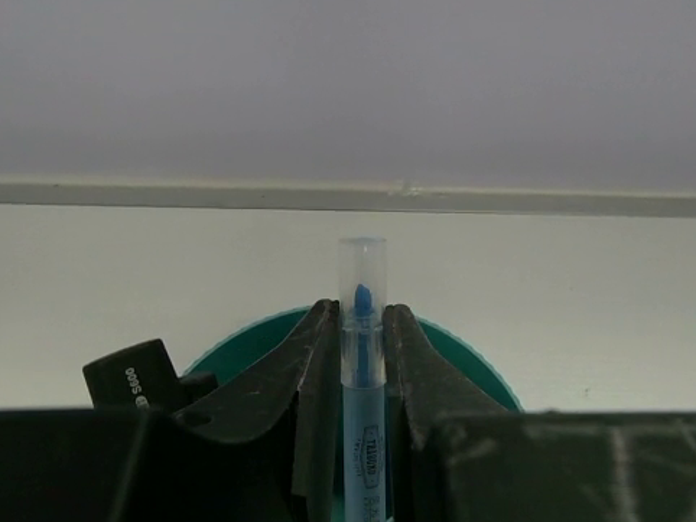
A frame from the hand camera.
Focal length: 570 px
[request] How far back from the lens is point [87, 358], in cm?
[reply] Around 34.8 cm.
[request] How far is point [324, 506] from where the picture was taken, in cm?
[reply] Around 10.6 cm.
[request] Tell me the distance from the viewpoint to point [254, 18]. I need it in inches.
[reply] Around 14.5 in.
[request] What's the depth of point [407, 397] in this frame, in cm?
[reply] Around 8.4 cm.
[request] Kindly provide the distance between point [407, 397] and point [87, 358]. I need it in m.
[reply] Around 0.314 m.
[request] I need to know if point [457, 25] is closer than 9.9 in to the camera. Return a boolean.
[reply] False
